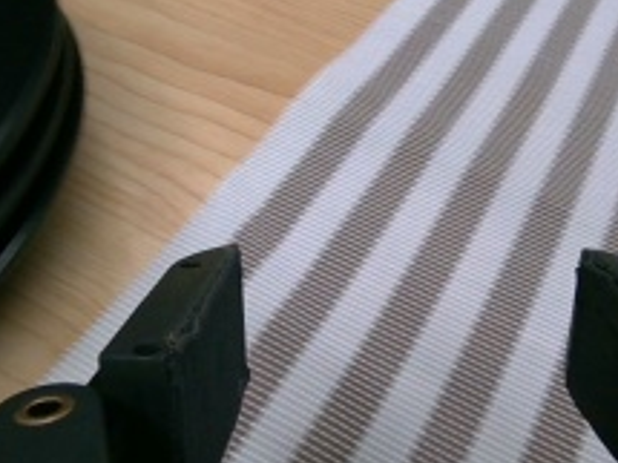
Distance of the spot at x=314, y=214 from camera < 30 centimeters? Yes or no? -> yes
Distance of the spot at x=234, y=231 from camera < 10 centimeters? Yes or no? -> no
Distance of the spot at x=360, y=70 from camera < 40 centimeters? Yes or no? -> yes
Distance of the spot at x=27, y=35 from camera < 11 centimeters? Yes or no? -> no
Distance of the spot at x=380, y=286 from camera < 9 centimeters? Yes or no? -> no
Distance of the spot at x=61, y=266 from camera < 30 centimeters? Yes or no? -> yes
